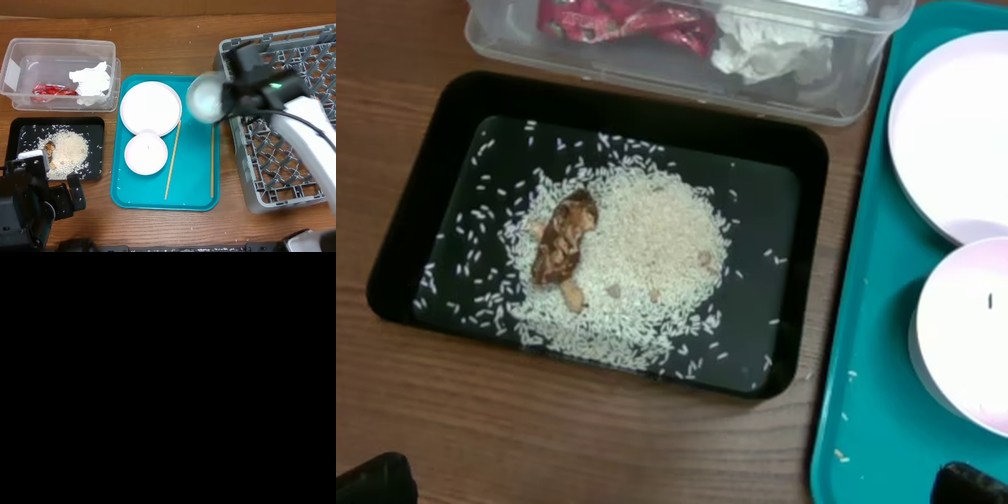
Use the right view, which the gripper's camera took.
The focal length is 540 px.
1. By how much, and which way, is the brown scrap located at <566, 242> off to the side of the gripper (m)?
Best guess: 0.073 metres left.
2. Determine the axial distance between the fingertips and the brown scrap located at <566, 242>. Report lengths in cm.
26.9 centimetres forward.
